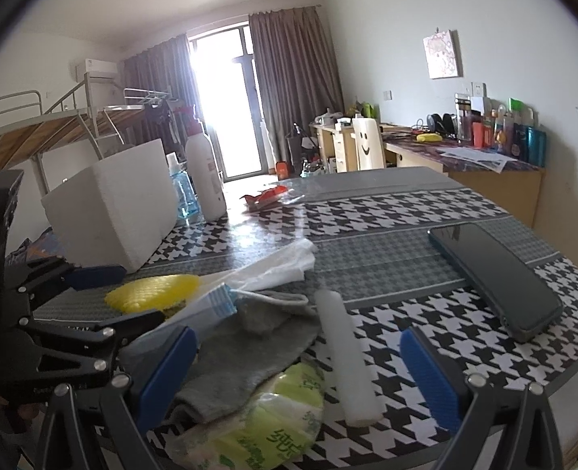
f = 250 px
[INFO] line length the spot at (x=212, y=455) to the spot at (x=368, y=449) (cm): 8
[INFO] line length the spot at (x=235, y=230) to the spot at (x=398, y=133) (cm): 115
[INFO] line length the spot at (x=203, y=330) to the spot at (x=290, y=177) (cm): 344
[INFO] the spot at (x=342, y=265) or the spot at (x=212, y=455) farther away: spot at (x=342, y=265)
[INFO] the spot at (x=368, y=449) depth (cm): 9
